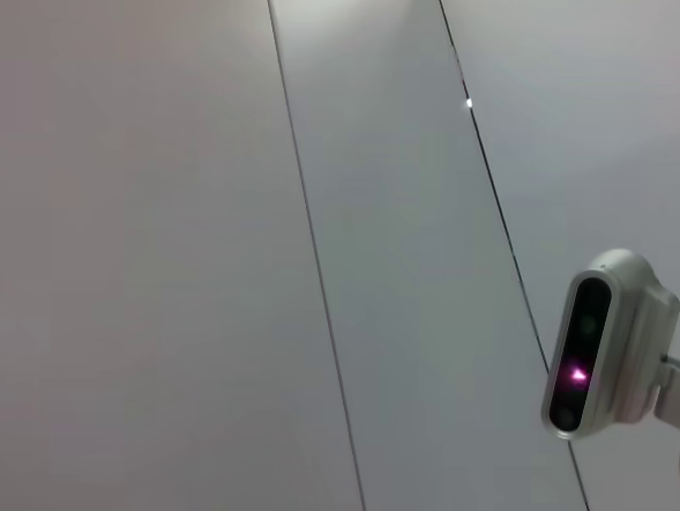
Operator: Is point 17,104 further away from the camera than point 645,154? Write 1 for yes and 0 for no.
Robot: 0
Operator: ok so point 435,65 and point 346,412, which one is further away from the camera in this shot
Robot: point 435,65
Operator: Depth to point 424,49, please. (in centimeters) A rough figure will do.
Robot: about 89 centimeters
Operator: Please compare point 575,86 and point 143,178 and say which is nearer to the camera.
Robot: point 143,178
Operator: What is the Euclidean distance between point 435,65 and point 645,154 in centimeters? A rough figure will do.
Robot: about 28 centimeters
